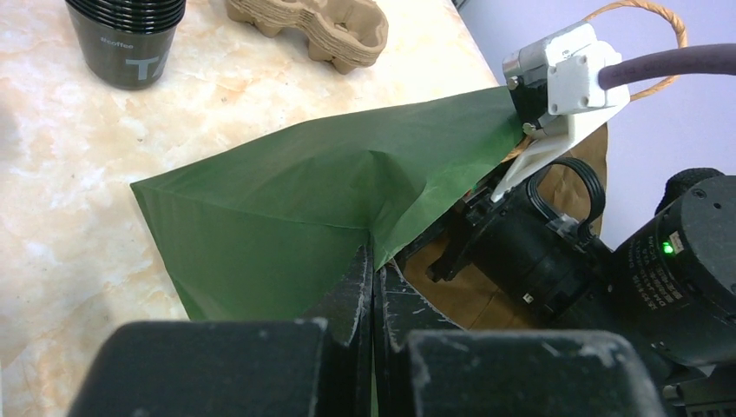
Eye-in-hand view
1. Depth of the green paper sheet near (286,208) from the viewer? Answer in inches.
approx. 6.8 inches
